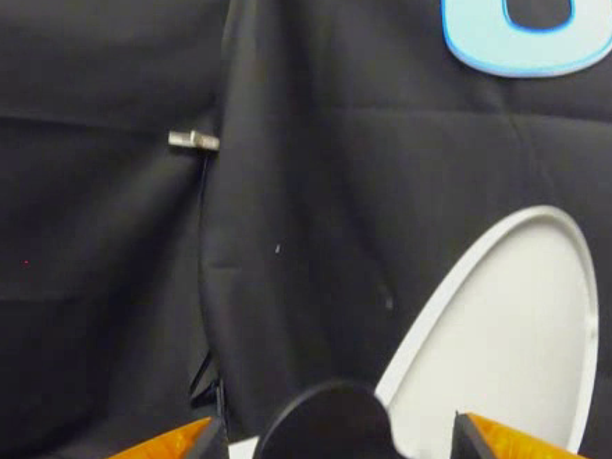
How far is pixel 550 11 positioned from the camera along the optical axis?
49.5 cm

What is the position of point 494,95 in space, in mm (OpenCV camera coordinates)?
(272, -228, 588)

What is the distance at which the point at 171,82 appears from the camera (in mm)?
790

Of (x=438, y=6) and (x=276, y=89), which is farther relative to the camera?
(x=276, y=89)

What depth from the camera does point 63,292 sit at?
0.798 m

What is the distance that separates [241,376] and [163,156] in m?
0.594

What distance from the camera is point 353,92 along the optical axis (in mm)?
739

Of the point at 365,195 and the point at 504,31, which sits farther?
the point at 365,195

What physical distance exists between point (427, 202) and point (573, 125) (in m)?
0.269

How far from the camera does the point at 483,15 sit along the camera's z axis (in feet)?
1.851

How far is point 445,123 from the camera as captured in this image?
64.8 cm

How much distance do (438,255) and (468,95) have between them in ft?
0.960

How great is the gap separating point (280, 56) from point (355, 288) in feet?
1.758

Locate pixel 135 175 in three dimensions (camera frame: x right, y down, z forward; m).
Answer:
(-0.332, -0.119, 0.821)

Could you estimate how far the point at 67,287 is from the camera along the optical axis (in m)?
0.801

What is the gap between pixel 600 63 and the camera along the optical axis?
46.8 centimetres

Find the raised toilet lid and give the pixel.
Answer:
[519,324]
